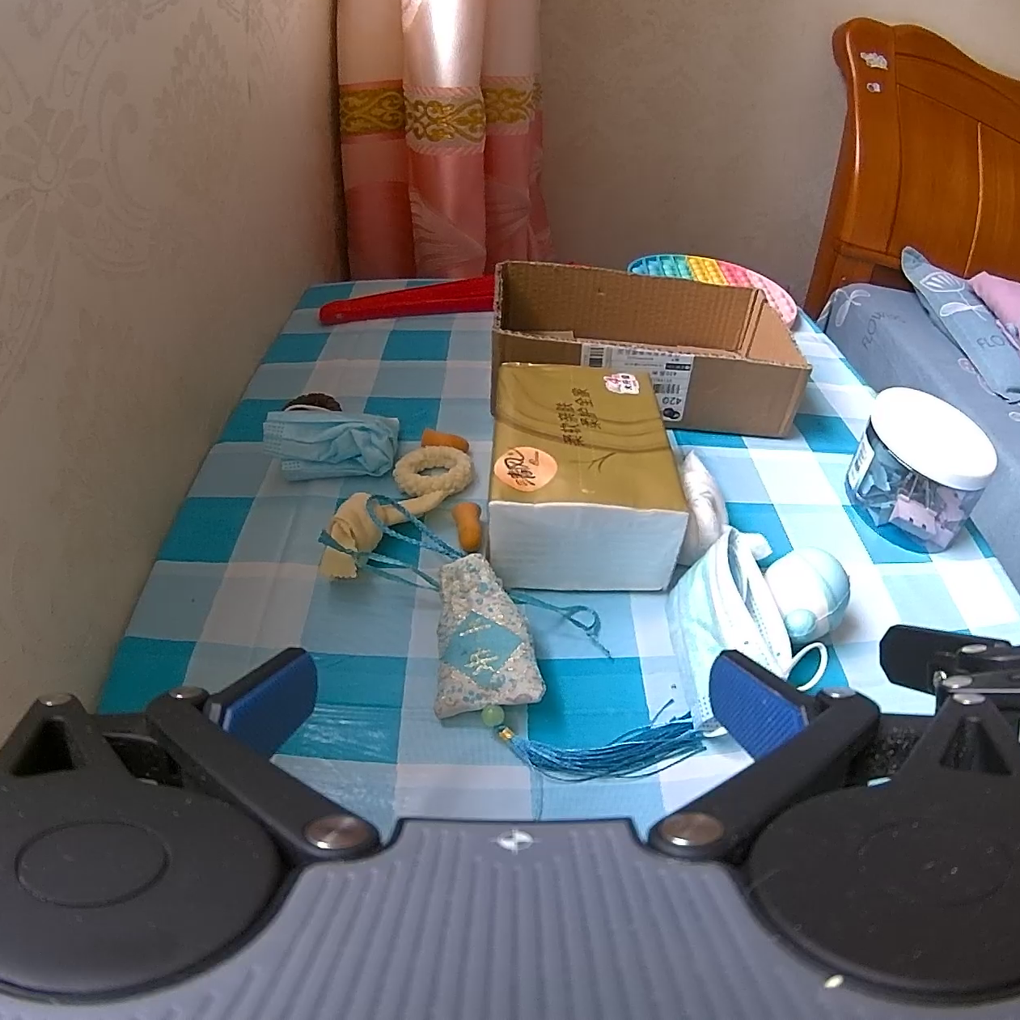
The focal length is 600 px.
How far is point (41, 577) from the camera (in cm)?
21.0
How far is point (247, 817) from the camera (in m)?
0.06
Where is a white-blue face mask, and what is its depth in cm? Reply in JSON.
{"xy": [721, 605], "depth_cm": 25.7}
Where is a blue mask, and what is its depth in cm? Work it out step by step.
Position in the image: (316, 445)
Opposite edges: (330, 410), (330, 477)
Apparent size = 477 − 410 = 67 px
Real size ≈ 4.2 cm
Distance from the camera = focal length × real size / apparent size = 600 × 4.2 / 67 = 37.6 cm
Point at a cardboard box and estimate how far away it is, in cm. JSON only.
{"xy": [698, 375], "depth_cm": 39.3}
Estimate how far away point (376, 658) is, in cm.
28.1
